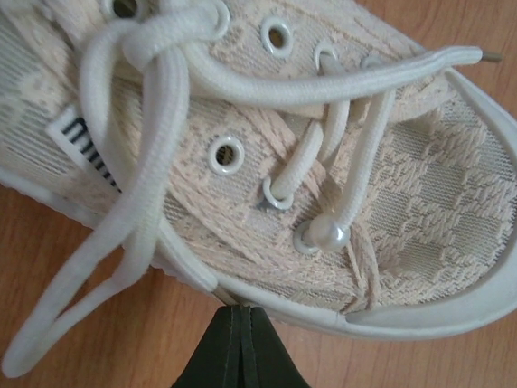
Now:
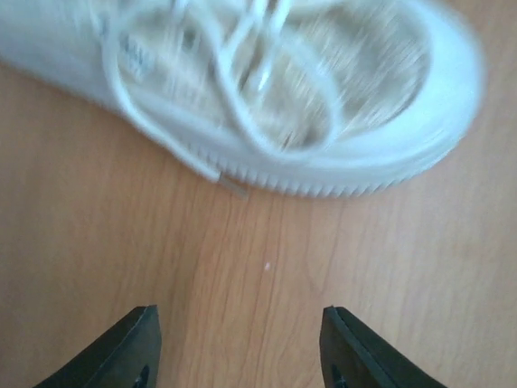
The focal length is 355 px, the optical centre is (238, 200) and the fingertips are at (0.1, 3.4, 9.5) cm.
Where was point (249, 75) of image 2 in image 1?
[311, 221]
